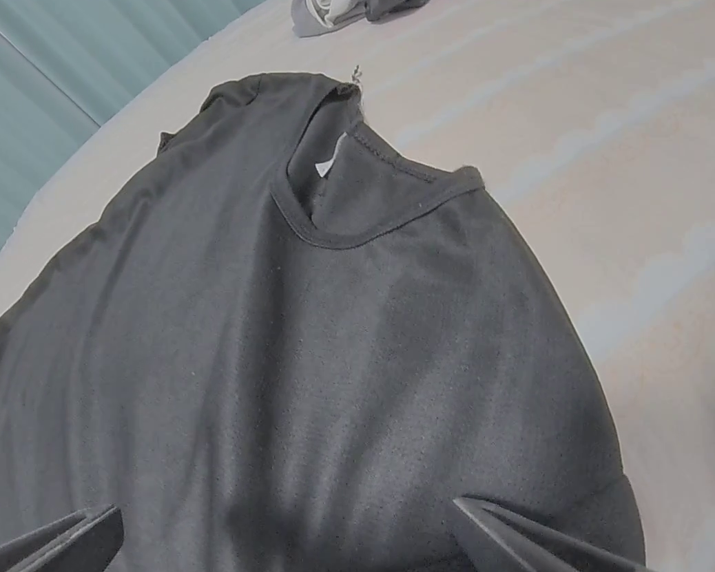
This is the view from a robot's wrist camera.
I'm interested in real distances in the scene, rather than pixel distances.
Q1. Based on this photo, what's the distance between the spot at x=312, y=219 and the spot at x=167, y=323?
A1. approx 10.5 cm

Q2. How far is the spot at x=167, y=323 from me, looking through this camera?
A2. I'd estimate 19.2 cm.

Q3. Give me the depth of the spot at x=312, y=219.
A3. 19.8 cm from the camera.

Q4. What's the camera's distance to the spot at x=452, y=480?
A4. 9.9 cm.

